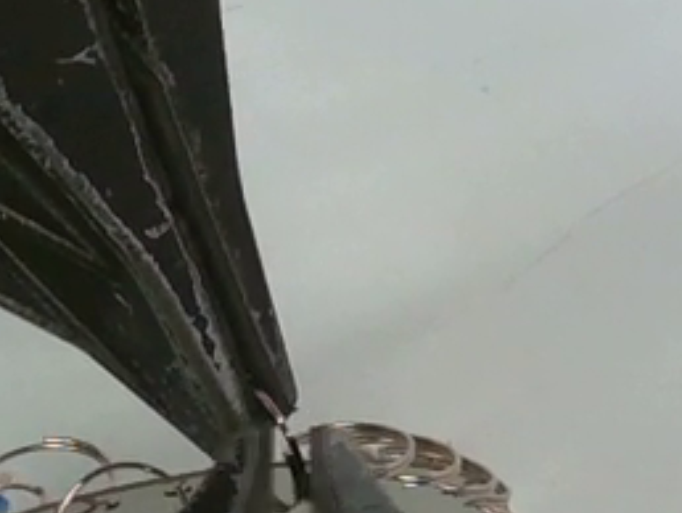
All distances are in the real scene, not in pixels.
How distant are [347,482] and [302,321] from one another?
334mm

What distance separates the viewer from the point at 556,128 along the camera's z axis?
56.5 cm

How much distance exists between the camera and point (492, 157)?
53.9 centimetres

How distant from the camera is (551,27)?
0.614 metres

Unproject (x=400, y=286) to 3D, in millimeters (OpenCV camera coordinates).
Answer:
(27, 15, 475)

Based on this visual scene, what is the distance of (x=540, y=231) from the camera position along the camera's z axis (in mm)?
518

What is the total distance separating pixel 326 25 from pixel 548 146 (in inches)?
5.31

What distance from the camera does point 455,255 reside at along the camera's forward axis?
1.622ft

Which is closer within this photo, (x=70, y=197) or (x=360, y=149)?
(x=70, y=197)

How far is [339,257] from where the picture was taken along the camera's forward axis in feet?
1.559

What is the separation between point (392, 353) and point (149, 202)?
0.331 meters

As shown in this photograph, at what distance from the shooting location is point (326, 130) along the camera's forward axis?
20.44 inches

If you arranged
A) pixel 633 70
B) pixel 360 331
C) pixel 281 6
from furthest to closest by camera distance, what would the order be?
1. pixel 633 70
2. pixel 281 6
3. pixel 360 331

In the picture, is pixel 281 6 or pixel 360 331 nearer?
pixel 360 331

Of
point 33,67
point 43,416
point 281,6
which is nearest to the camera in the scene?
point 33,67

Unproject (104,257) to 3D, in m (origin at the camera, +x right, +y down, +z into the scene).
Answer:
(-0.031, 0.000, 0.136)

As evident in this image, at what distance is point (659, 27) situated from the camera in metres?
0.640

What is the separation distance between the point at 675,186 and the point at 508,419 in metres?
0.190

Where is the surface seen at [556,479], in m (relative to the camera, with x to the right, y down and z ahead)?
(0.091, 0.095, 0.437)

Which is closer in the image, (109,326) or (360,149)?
(109,326)

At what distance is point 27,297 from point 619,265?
40.9 centimetres

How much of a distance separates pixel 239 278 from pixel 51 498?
0.258 meters

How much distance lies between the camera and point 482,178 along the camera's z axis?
0.529 meters
